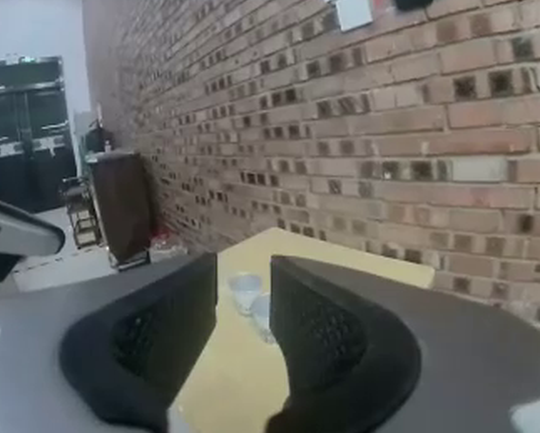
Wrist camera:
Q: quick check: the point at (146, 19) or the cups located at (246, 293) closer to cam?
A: cups located at (246, 293)
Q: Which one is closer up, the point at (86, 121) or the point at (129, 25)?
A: point at (129, 25)
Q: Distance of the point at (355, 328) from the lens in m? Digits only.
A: 0.08
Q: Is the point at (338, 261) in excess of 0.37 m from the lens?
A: yes
